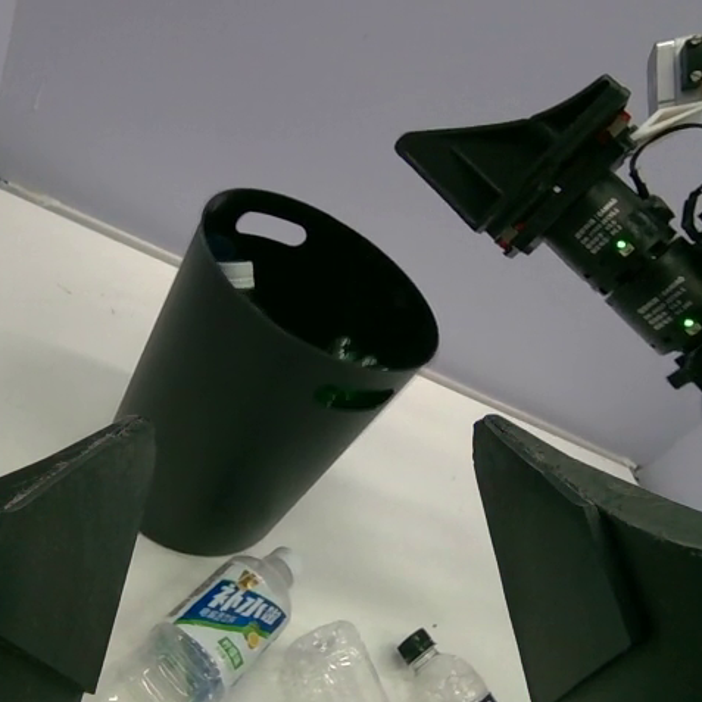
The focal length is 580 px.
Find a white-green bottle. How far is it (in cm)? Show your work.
Location: (217, 633)
Opposite edges: (176, 608), (245, 672)
Size in the image = √((245 − 176)² + (672 − 608)²) = 94 px
Real size ≈ 6.2 cm
Depth = focal length × real size ÷ size in the image = 580 × 6.2 ÷ 94 = 38.3 cm
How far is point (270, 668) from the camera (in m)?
0.445
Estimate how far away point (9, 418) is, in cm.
47.9
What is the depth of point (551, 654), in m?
0.100
